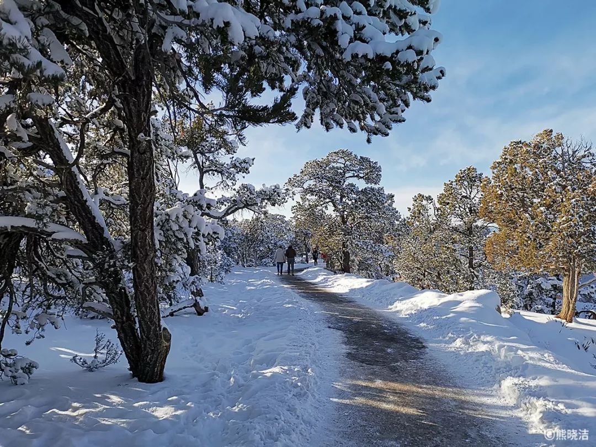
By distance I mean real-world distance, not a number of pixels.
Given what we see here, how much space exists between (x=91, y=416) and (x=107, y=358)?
7.36ft

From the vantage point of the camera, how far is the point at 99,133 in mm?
6020

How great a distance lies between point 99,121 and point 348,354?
6.11 metres

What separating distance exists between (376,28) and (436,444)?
13.6 feet

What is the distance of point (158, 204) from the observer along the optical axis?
6062mm

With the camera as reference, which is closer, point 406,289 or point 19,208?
point 19,208

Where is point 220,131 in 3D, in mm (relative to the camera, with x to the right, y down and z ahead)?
(-1111, -1324, 4559)

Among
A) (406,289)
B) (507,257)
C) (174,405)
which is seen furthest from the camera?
(507,257)

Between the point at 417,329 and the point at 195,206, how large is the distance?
5.86 m

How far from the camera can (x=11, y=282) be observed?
14.8ft

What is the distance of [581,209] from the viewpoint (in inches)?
503

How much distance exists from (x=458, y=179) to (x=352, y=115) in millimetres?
19278

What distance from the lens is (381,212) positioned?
70.6 feet

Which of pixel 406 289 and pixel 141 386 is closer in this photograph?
pixel 141 386

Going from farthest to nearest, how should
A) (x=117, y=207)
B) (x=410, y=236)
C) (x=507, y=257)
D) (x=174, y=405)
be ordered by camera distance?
(x=410, y=236), (x=507, y=257), (x=117, y=207), (x=174, y=405)

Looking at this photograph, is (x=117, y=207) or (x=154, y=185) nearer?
(x=154, y=185)

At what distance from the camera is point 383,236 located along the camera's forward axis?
2477cm

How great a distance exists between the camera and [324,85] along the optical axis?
13.9ft

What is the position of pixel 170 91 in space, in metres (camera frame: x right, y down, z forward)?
(-1.51, -1.55, 3.76)

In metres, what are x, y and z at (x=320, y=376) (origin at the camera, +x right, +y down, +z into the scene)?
(0.36, 2.38, 4.97)

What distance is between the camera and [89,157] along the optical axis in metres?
5.83

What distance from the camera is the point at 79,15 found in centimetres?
322

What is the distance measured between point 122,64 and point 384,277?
3546cm
